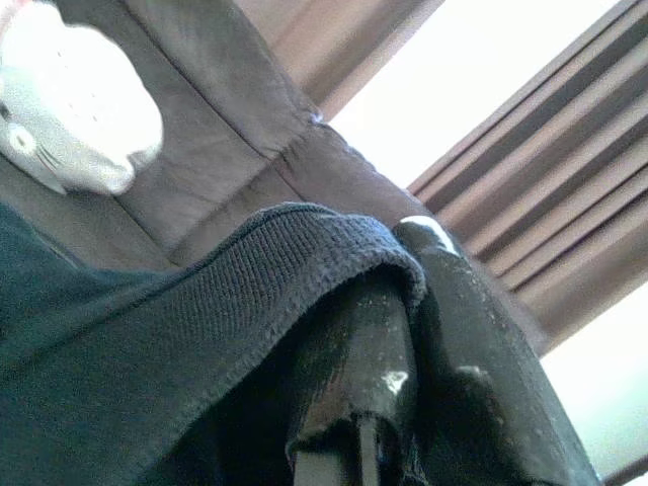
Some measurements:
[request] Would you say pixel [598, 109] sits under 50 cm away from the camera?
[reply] No
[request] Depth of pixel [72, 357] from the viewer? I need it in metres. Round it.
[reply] Around 0.09 m
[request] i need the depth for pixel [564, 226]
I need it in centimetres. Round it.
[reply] Around 102 cm
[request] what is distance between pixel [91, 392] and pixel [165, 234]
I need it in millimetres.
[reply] Around 881 mm
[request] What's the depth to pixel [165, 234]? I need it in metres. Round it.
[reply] Around 0.90 m
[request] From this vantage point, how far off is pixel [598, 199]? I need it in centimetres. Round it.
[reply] Around 99 cm
